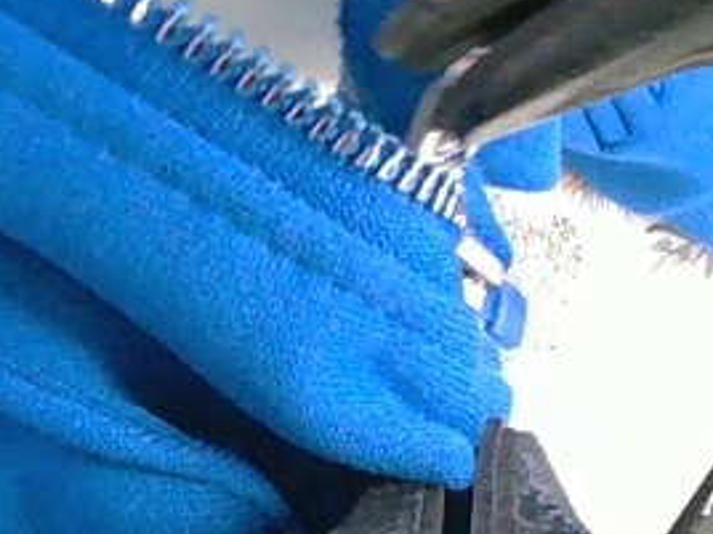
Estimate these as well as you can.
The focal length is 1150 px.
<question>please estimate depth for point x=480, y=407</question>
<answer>The picture puts point x=480, y=407 at a depth of 11.7 centimeters.</answer>
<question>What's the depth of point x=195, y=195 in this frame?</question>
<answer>Judging by eye, point x=195, y=195 is 10.7 centimeters from the camera.</answer>
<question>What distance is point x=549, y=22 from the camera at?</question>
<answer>Measured from the camera, point x=549, y=22 is 9.1 centimeters away.</answer>
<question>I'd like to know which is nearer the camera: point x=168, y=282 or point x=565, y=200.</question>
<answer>The nearer to the camera, of point x=168, y=282 and point x=565, y=200, is point x=168, y=282.</answer>
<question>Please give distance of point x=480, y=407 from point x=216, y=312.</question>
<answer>The distance separating point x=480, y=407 and point x=216, y=312 is roughly 2.9 centimeters.</answer>
